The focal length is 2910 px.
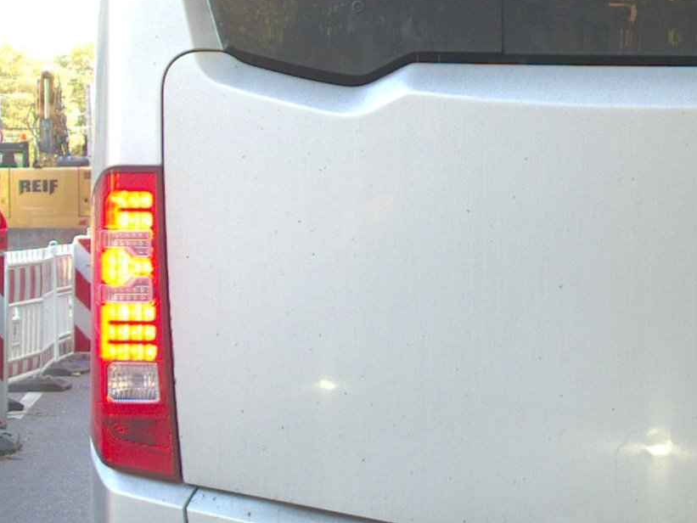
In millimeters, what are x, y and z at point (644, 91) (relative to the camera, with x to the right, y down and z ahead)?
(634, -361, 6191)

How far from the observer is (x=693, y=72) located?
20.5ft

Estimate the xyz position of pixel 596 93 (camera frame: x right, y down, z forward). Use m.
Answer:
(0.53, -0.36, 6.22)

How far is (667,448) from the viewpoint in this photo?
6227 mm

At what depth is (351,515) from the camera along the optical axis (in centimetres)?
630

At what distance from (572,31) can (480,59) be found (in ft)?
0.69

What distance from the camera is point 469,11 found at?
6.27 meters

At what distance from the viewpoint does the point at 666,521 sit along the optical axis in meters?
6.24

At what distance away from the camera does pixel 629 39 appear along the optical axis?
620 cm

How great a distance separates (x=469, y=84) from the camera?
6.29 m

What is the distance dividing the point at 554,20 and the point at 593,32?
9 centimetres

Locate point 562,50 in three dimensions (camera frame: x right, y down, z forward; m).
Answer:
(0.46, -0.45, 6.26)

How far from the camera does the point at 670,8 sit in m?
6.29

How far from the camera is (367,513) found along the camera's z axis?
249 inches
